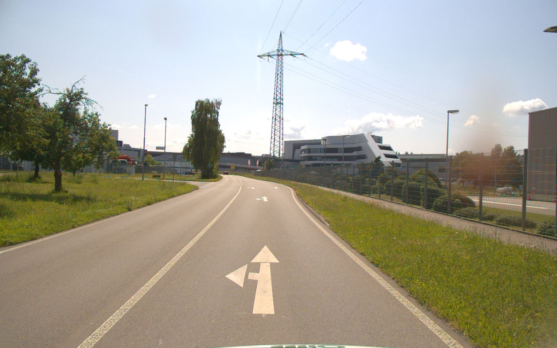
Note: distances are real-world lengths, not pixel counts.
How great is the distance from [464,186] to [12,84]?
1651 centimetres

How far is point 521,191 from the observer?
12.9m

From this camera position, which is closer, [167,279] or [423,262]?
[167,279]

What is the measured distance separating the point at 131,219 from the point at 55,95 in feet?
38.9

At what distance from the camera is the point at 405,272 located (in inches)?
256

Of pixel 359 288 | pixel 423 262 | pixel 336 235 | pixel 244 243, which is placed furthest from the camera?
pixel 336 235

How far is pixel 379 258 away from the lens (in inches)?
320

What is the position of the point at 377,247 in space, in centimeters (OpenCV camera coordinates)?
(190, 146, 940)

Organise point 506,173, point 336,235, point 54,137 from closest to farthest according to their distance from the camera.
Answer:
point 336,235 < point 506,173 < point 54,137

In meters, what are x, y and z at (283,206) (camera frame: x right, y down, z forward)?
(0.03, 1.53, 21.61)

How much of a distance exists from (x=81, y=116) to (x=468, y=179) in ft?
60.9

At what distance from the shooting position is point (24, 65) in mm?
16853

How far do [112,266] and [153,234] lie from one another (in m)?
3.93

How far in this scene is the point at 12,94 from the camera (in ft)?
49.3

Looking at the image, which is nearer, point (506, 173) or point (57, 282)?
point (57, 282)

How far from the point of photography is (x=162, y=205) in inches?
843

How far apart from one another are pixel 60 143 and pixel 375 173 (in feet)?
57.9

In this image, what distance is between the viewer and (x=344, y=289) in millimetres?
6332

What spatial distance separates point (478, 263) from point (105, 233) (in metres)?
8.81

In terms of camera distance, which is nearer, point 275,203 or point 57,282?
point 57,282

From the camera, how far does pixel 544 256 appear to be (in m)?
7.41

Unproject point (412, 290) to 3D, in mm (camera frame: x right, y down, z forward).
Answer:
(1760, 1544, 6364)

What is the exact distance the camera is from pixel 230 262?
8152mm
